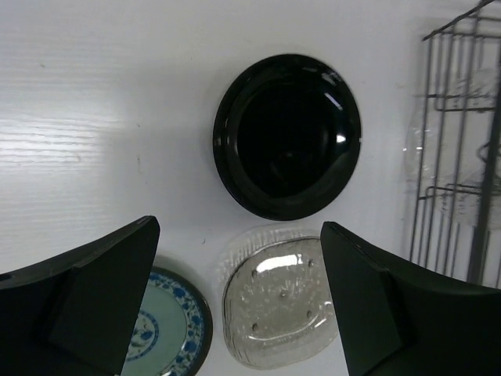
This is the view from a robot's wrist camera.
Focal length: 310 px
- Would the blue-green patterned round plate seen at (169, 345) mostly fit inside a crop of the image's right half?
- no
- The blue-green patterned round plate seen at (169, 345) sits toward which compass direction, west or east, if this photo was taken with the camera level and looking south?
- east
